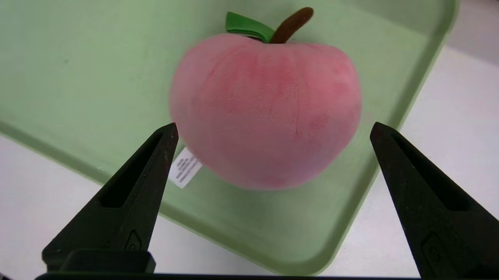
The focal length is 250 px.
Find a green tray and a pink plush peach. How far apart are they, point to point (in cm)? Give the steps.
Green tray: pixel (92, 51), depth ≈ 23.0 cm
Pink plush peach: pixel (266, 103), depth ≈ 12.8 cm
Difference in the image plane ≈ 16.6 cm
Depth difference = 23.0 - 12.8 = 10.2 cm
Total distance = sqrt(difference in the image plane^2 + depth difference^2) = sqrt(16.6^2 + 10.2^2) = 19.5 cm
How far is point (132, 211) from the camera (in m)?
0.073
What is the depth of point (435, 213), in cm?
7.4
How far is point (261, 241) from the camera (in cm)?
22.2
